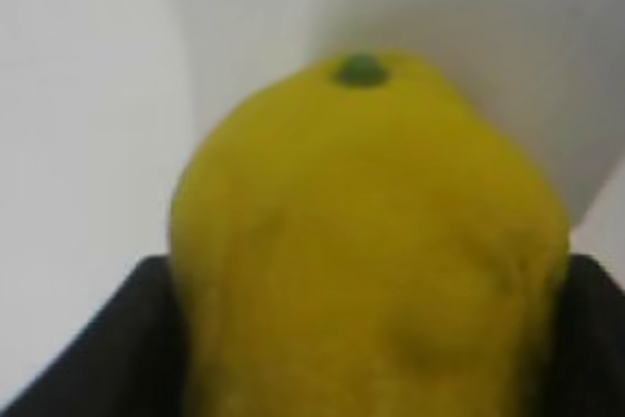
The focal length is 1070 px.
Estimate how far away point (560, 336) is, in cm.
10.5
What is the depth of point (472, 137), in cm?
11.5
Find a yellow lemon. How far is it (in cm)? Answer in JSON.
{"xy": [371, 249], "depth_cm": 10.2}
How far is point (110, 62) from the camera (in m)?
0.144
